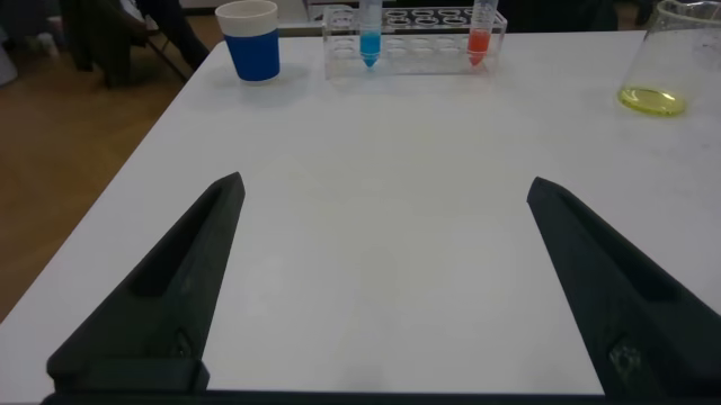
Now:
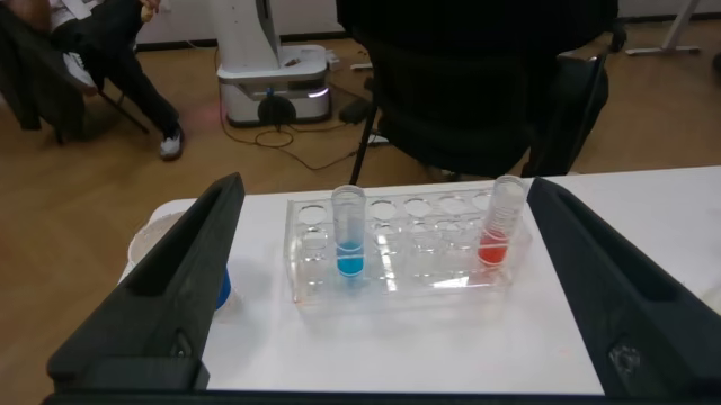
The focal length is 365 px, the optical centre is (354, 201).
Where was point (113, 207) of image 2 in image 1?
hidden
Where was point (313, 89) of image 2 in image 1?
hidden
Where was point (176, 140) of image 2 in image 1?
hidden
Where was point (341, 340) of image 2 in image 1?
[362, 93]
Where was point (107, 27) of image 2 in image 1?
out of view
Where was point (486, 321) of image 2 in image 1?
[471, 88]
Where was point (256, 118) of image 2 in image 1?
hidden
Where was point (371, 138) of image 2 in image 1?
hidden
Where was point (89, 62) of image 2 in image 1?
[140, 4]
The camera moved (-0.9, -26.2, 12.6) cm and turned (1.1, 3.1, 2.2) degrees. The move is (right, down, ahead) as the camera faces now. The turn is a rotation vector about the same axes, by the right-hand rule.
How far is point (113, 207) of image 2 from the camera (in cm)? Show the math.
Match in image 1: hidden, so can't triangulate
Depth ~ 155.6 cm
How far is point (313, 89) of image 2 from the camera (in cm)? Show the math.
Match in image 1: hidden, so can't triangulate
Depth ~ 194.9 cm
